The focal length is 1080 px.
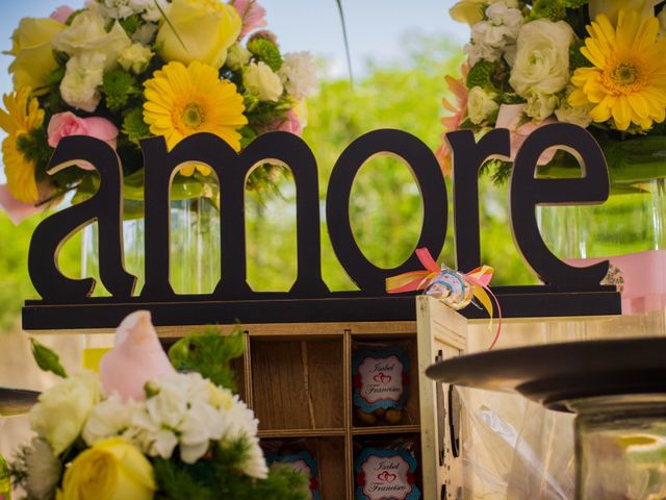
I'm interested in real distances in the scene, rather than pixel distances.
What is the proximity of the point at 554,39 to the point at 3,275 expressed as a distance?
8781 millimetres

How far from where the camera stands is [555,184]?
183 centimetres

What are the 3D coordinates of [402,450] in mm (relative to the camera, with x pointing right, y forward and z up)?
(119, 1854, -344)

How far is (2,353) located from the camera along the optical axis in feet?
19.9

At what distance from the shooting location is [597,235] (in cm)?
202

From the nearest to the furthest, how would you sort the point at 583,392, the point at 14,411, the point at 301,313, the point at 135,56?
the point at 583,392
the point at 14,411
the point at 301,313
the point at 135,56

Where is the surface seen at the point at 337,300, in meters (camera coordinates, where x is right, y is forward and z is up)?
(0.01, 1.81, -0.08)

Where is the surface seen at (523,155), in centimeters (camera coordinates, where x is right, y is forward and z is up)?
(33, 184, 16)

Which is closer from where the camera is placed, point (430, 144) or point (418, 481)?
point (418, 481)

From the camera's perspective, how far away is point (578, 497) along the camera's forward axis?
1.03 metres

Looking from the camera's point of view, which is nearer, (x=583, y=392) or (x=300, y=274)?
(x=583, y=392)

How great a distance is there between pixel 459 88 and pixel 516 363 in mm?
1382

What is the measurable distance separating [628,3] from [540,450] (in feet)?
2.93

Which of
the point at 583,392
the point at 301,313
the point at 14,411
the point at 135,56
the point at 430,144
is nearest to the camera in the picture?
the point at 583,392

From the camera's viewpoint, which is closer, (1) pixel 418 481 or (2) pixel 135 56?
(1) pixel 418 481

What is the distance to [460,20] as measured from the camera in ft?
7.63

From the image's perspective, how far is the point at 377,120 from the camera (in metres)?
12.4

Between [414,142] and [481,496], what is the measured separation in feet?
1.96

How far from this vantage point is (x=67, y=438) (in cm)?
94

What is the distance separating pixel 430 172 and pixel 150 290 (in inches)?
20.4

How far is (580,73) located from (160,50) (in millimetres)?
870

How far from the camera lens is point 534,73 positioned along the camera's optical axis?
2.03 metres

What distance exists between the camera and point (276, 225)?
1182cm
